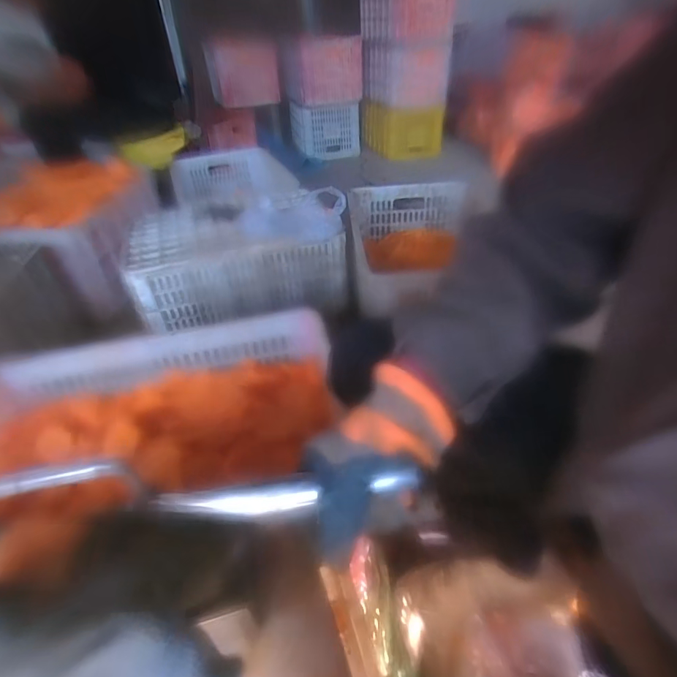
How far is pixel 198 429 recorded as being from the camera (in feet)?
1.849

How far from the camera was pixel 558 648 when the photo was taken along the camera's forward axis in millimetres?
489

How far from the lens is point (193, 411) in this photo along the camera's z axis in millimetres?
586

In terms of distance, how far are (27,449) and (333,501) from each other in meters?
0.536

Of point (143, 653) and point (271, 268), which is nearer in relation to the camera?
point (143, 653)

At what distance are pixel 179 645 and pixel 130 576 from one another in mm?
62

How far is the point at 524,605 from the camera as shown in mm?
540

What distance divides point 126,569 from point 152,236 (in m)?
0.837

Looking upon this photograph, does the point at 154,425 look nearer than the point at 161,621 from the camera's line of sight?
No

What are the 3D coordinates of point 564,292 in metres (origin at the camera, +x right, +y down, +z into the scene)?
(0.150, -0.031, 0.271)

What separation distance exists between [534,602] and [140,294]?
3.046ft

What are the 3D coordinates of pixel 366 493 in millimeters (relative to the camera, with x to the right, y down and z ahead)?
(18, 100, 264)

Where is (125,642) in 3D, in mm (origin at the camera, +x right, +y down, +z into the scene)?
(-94, 134, 180)

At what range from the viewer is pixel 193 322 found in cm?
94.6

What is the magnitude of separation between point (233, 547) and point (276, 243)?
670 mm

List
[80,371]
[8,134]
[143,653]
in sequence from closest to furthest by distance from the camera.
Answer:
[143,653] → [80,371] → [8,134]

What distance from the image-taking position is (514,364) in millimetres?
296

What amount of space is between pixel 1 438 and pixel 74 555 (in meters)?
0.451

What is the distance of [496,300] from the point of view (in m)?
0.278

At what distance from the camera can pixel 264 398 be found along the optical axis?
23.61 inches

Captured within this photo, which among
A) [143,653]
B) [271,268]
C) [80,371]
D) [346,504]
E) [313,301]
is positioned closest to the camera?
[143,653]

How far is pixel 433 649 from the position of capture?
517 millimetres
